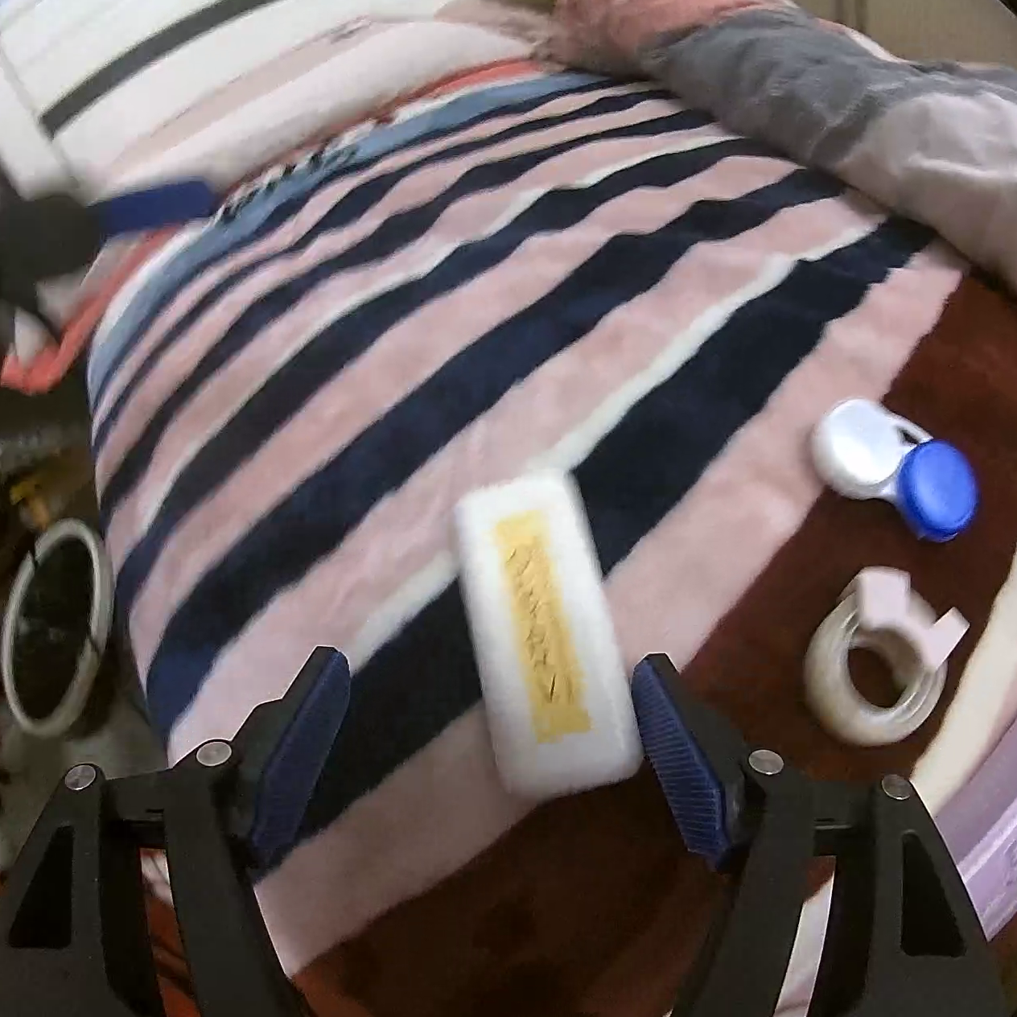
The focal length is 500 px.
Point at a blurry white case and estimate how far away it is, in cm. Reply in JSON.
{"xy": [540, 627], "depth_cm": 11.8}
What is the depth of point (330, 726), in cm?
10.1
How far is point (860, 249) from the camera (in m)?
0.17
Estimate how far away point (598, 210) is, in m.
0.21
